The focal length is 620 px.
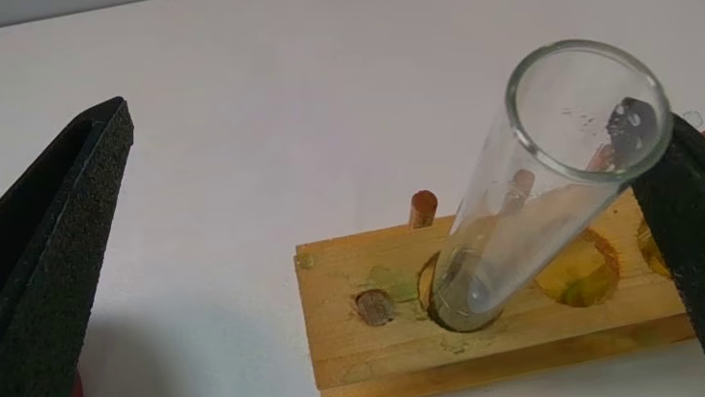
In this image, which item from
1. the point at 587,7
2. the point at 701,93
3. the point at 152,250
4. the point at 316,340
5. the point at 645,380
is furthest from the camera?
the point at 587,7

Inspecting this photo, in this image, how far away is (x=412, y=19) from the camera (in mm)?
314

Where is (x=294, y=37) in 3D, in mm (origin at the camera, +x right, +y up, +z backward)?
(-30, 83, -312)

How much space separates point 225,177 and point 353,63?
85 millimetres

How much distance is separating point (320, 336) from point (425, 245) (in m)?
0.037

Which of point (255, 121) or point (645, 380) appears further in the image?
point (255, 121)

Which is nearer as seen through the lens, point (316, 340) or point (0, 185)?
point (316, 340)

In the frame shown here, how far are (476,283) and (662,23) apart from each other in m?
0.245

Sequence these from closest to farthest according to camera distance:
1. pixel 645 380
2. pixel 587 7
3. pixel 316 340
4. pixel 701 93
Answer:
pixel 316 340
pixel 645 380
pixel 701 93
pixel 587 7

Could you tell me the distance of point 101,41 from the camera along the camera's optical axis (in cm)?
31.6

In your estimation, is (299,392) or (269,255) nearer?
(299,392)

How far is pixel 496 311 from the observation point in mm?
144

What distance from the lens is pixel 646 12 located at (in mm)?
311

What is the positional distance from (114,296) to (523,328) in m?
0.174

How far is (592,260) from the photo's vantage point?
174 millimetres

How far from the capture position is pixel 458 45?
306 mm

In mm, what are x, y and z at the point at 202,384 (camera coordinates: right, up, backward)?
(-58, -72, -246)

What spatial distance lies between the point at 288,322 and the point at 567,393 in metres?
0.109

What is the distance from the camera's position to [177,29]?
317 millimetres

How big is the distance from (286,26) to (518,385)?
0.652ft

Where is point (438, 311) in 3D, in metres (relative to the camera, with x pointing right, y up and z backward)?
(0.021, -0.028, -0.160)

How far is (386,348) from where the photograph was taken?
162 millimetres

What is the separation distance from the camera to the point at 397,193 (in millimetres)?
275
